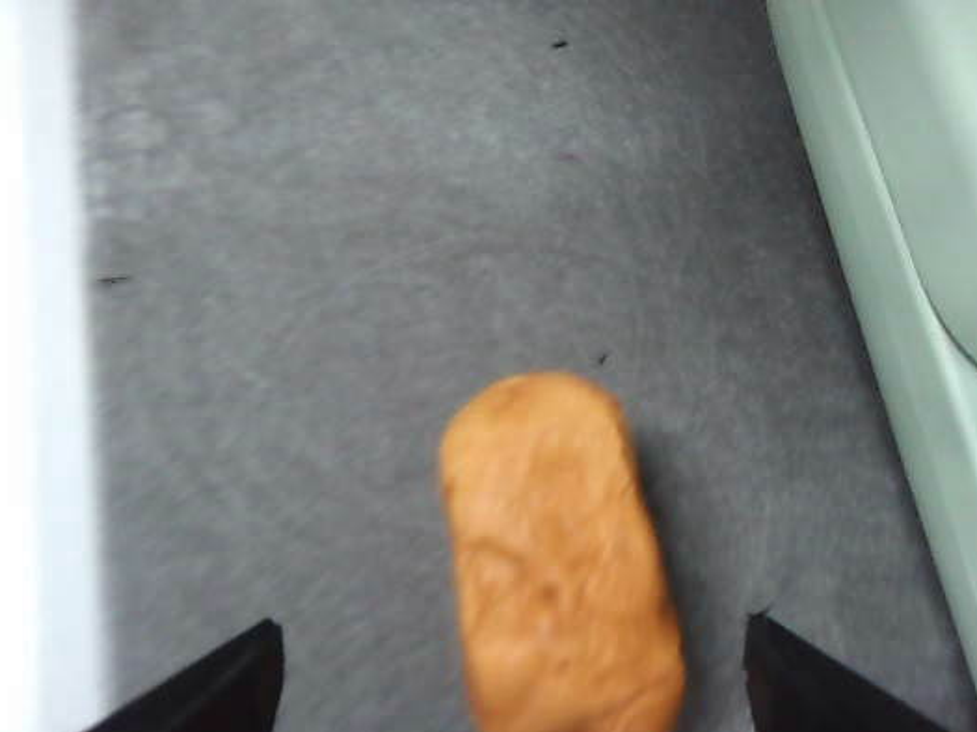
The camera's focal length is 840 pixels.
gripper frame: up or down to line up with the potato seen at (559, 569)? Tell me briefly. Move down.
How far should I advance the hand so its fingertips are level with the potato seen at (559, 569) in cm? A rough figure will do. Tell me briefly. Close to 6 cm.
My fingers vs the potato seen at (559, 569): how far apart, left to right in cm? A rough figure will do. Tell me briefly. That's 1 cm right.
